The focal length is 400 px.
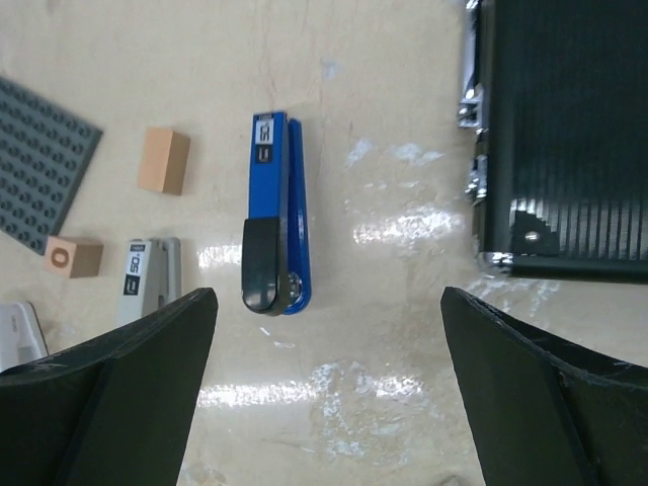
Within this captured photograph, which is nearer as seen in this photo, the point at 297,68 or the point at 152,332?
the point at 152,332

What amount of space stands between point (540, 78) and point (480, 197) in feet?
0.239

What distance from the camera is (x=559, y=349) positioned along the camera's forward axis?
87 millimetres

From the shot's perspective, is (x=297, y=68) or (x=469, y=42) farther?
(x=297, y=68)

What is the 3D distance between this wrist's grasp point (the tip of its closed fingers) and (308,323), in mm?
172

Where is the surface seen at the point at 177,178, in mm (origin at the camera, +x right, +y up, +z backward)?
(-128, 59, -331)

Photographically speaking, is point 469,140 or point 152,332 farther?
point 469,140

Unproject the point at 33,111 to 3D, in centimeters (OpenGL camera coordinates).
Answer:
(-27.5, 12.7, -36.3)

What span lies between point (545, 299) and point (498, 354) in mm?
209

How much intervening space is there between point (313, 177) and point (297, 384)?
0.164m

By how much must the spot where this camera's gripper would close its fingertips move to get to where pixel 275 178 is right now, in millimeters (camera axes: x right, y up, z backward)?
(-37, 67, -126)

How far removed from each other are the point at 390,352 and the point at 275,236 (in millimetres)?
125

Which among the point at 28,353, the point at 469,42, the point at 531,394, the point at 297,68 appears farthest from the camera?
the point at 28,353

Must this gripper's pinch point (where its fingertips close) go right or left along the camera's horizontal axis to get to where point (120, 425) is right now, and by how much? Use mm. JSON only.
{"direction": "left", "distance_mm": 43}

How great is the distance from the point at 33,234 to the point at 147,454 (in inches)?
14.15

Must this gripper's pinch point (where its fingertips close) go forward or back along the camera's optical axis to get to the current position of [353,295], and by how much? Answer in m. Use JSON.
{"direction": "forward", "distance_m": 0.158}

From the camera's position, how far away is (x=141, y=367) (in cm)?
9.1

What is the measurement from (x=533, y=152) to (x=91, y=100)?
370 mm

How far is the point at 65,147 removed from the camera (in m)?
0.355

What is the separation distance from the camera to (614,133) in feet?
0.700

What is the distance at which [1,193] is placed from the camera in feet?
1.218

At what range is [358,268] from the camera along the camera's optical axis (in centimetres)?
30.7

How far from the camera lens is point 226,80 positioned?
13.06 inches

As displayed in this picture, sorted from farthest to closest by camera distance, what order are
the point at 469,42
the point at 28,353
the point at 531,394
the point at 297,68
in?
the point at 28,353 → the point at 297,68 → the point at 469,42 → the point at 531,394

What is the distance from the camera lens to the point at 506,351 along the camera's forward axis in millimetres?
95

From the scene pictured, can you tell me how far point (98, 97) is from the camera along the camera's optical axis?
1.177 feet

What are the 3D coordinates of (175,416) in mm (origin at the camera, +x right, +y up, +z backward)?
(-44, -47, -110)
